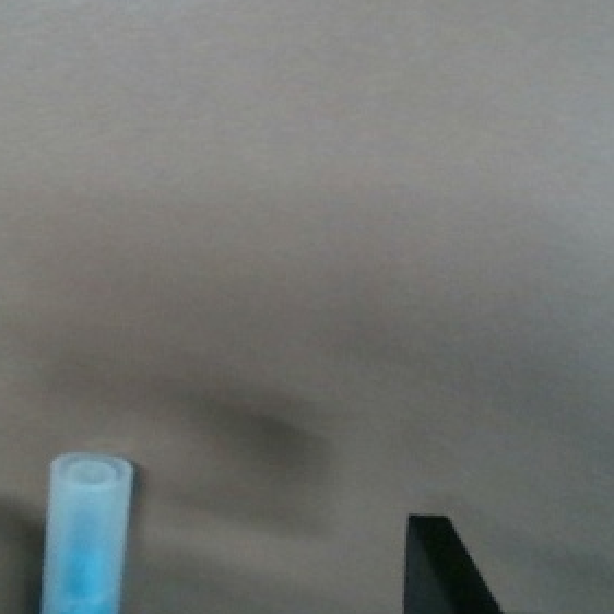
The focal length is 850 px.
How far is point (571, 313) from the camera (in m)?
0.163
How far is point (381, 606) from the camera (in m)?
0.174
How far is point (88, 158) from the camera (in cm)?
15.8
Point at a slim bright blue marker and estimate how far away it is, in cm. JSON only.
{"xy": [81, 597], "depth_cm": 16.7}
